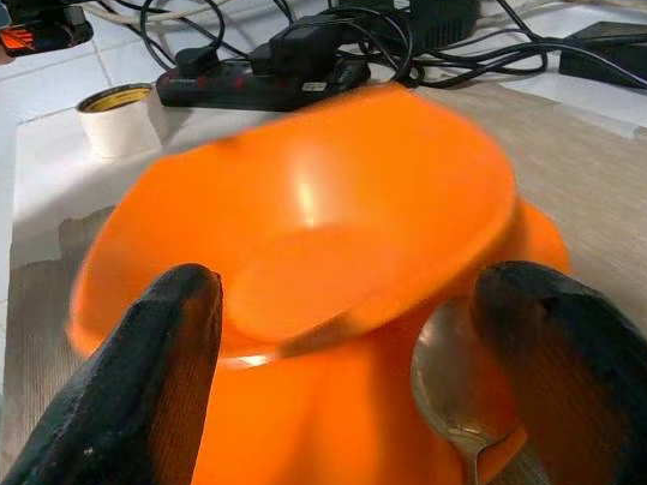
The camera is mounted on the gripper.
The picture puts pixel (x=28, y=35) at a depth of 19.2 cm.
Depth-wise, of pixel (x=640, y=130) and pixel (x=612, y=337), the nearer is pixel (x=612, y=337).
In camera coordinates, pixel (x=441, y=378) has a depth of 11.7 cm.
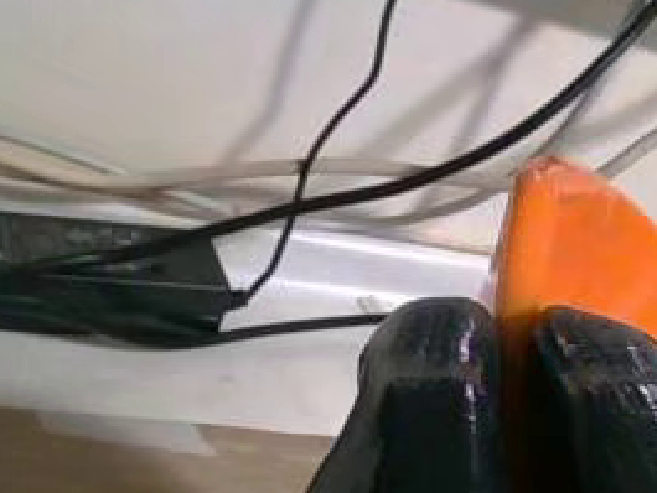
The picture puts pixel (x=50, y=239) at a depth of 47.7 cm.
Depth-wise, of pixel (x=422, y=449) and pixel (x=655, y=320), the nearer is pixel (x=422, y=449).
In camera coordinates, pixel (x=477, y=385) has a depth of 7.3 cm.
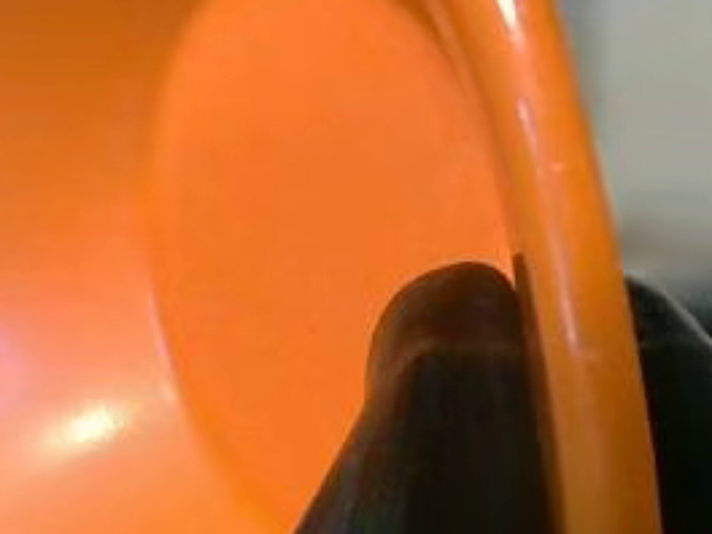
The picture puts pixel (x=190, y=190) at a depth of 17.4 cm.
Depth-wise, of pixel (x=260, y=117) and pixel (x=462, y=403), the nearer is pixel (x=462, y=403).
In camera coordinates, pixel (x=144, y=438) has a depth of 19.6 cm.
